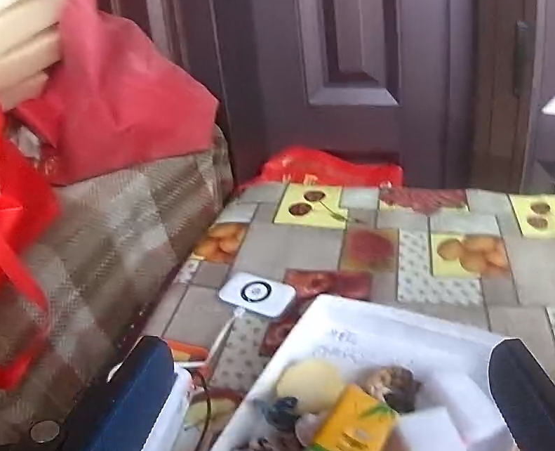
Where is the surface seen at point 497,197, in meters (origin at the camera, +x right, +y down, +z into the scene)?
(0.397, -0.052, 0.714)

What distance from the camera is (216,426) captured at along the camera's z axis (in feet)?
1.401

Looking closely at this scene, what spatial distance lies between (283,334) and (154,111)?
0.401m

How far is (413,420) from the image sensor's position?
33.8cm

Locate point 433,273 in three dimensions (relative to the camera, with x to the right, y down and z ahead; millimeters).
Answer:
(220, 68, 580)

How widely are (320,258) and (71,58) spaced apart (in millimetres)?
492

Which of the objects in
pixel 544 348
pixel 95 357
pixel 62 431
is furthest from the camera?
pixel 95 357

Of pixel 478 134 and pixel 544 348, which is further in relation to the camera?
pixel 478 134

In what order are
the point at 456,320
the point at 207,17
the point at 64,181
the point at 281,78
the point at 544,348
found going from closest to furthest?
the point at 544,348 → the point at 456,320 → the point at 64,181 → the point at 207,17 → the point at 281,78

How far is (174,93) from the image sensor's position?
69.2 centimetres

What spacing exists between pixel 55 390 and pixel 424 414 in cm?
49.1

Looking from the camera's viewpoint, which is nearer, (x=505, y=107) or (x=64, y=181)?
(x=64, y=181)

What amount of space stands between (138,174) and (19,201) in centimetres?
23.7

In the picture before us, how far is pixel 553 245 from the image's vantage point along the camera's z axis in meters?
0.586

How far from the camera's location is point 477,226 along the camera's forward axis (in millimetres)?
651

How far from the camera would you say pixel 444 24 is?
0.783 meters

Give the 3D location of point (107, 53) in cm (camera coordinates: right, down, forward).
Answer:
(-25.8, -25.2, 57.1)

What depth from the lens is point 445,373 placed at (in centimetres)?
42.2

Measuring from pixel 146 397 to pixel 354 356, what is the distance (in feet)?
1.353

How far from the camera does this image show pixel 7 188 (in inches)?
17.35

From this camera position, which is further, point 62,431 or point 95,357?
point 95,357

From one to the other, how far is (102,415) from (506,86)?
2.733 ft

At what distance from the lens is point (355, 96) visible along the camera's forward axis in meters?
0.960
